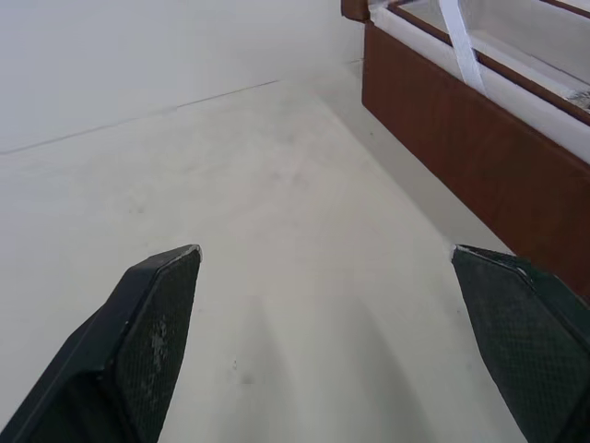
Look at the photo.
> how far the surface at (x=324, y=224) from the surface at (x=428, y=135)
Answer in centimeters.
7.1 centimeters
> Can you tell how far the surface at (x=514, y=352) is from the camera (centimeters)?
7.2 centimeters
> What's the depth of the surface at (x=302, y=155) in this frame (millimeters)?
213 millimeters
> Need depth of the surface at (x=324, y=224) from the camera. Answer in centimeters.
17.7 centimeters
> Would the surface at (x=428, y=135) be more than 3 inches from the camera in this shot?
yep
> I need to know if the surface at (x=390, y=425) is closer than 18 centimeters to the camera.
yep
